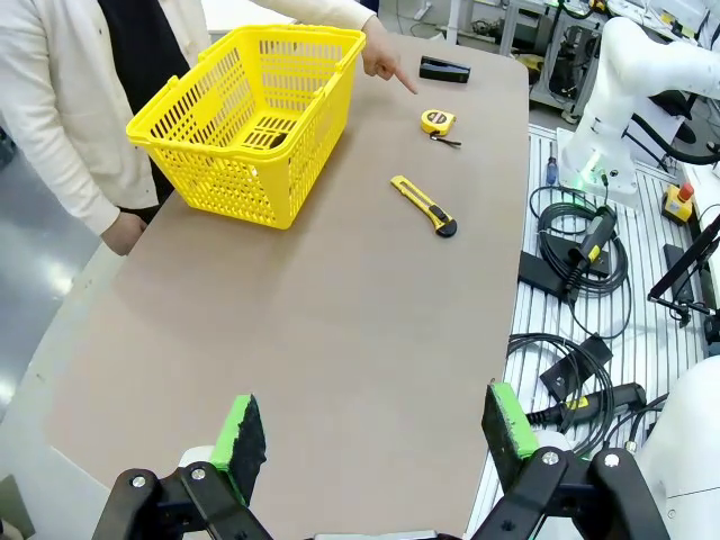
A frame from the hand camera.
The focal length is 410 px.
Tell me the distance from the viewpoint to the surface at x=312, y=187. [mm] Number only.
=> 665
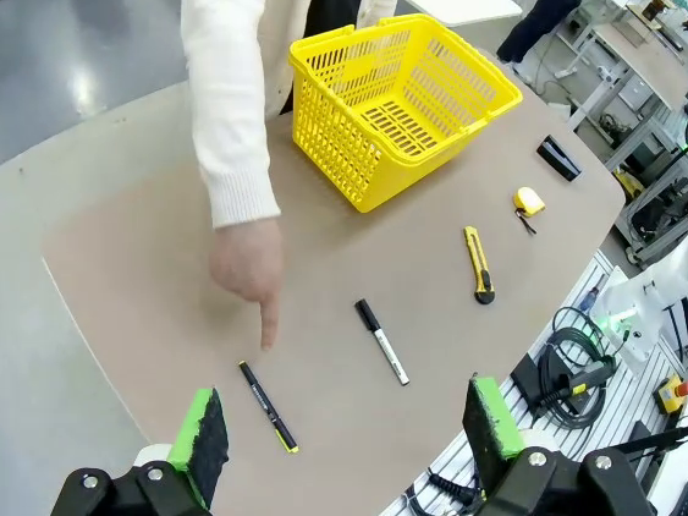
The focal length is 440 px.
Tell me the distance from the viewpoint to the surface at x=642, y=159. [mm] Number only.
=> 2447
